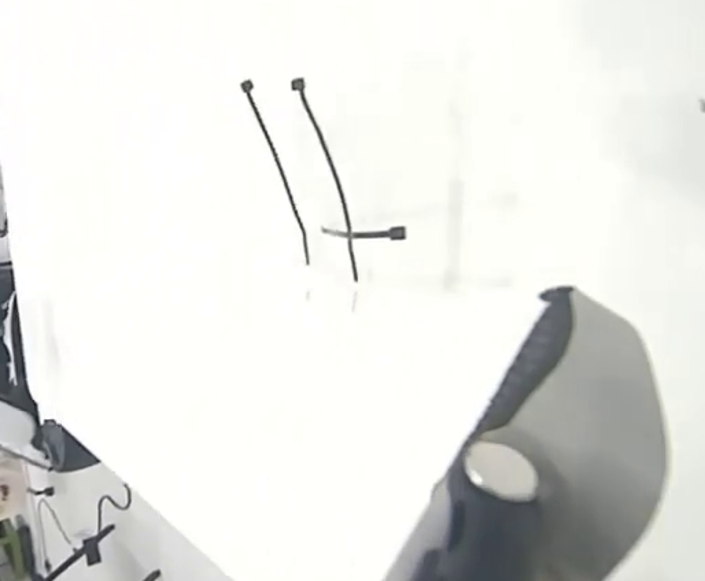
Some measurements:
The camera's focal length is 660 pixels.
camera range to the spot at pixel x=132, y=219 (metres) ... 0.475
camera-to-spot at pixel x=637, y=193 distance (metres) ... 0.217
distance from camera to the spot at pixel x=170, y=493 (metres) ... 0.490
